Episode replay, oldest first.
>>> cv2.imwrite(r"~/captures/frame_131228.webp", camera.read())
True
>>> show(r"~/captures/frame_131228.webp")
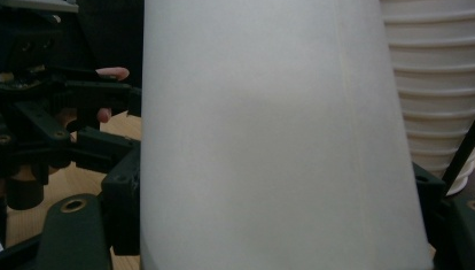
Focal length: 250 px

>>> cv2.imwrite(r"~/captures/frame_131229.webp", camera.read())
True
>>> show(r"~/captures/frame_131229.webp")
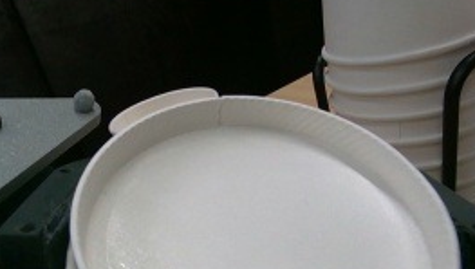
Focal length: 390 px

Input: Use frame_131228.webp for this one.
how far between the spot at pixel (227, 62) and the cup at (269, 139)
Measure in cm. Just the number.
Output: 2.1
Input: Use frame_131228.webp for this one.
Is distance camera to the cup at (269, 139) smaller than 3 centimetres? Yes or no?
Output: no
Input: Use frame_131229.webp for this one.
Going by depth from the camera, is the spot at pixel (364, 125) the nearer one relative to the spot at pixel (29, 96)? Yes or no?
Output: yes
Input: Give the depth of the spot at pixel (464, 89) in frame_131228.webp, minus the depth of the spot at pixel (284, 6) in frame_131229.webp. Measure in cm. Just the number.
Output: -124.1
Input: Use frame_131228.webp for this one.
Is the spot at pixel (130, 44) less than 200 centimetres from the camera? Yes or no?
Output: yes
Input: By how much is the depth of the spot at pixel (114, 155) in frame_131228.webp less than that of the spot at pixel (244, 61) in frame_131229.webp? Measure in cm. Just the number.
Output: 131.2
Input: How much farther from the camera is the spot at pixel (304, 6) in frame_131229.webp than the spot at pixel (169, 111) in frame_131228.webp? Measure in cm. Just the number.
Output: 136.2
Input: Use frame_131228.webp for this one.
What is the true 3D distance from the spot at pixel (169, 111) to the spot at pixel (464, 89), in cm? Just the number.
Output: 17.0
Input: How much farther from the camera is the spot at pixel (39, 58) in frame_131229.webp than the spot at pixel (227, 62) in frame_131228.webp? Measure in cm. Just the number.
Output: 100.9
